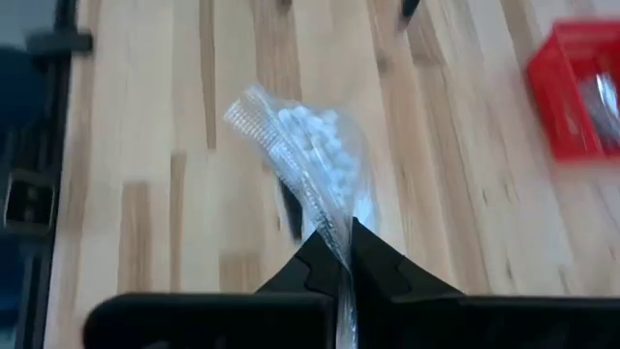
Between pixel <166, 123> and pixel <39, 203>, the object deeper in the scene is pixel <166, 123>.
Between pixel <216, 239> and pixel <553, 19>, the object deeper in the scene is pixel <553, 19>.
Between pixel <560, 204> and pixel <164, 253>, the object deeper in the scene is pixel <560, 204>.
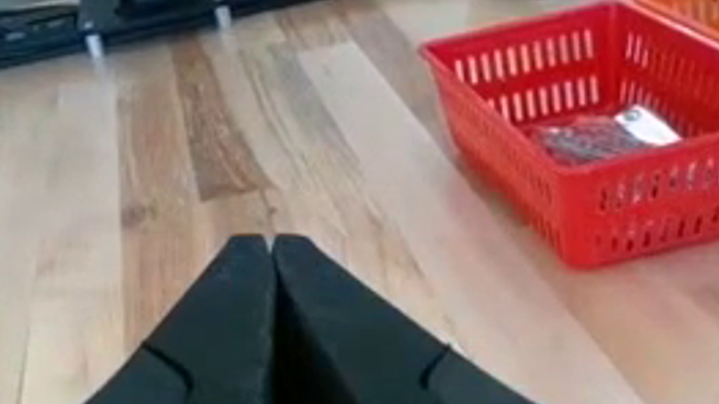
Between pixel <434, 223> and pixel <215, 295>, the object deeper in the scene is pixel <434, 223>.
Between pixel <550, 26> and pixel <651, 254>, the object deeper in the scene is pixel <550, 26>.
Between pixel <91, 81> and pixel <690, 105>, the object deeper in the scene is pixel <91, 81>.
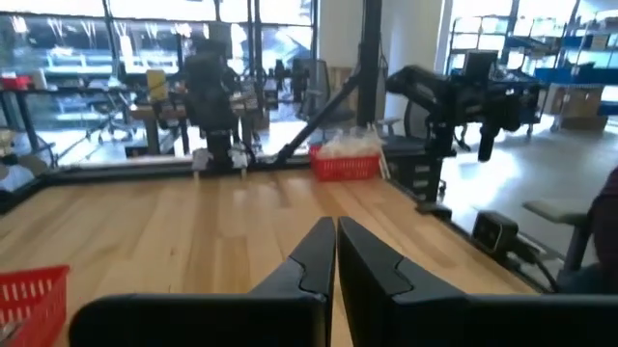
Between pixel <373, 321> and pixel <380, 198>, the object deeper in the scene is pixel <380, 198>.
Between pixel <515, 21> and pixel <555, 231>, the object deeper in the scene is pixel <515, 21>.
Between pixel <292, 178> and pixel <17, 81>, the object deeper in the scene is pixel <17, 81>.
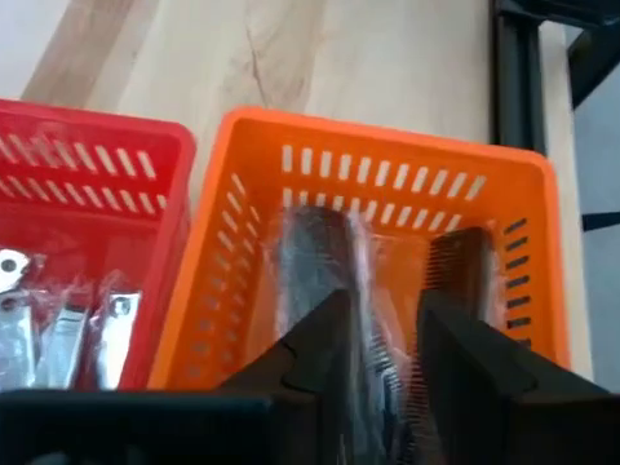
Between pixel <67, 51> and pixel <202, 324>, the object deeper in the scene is pixel <67, 51>.
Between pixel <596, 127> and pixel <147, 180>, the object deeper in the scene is pixel <596, 127>.
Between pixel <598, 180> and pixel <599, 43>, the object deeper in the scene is pixel <598, 180>.
